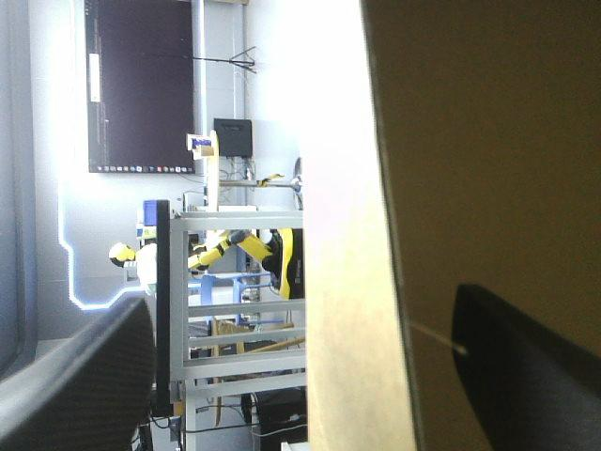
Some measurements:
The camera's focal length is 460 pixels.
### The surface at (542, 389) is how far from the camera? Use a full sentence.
The distance from the camera to the surface at (542, 389) comes out to 8 cm.

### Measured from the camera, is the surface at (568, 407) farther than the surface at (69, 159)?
no

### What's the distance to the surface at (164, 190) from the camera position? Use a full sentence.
The z-distance from the camera to the surface at (164, 190) is 462 cm.

